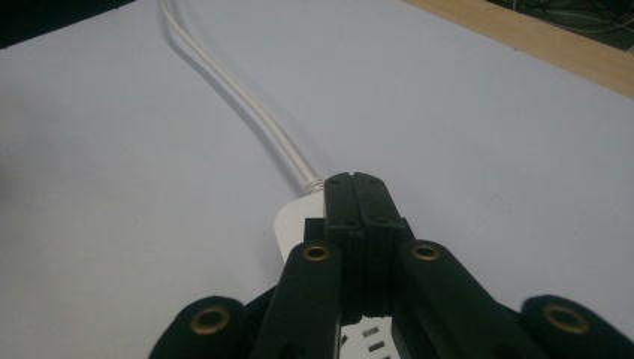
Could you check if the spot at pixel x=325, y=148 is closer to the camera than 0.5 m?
yes
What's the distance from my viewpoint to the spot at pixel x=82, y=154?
0.262 m
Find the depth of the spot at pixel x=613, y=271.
0.185 m
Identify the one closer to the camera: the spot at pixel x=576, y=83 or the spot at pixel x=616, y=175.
the spot at pixel x=616, y=175
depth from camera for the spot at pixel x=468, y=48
0.309 m
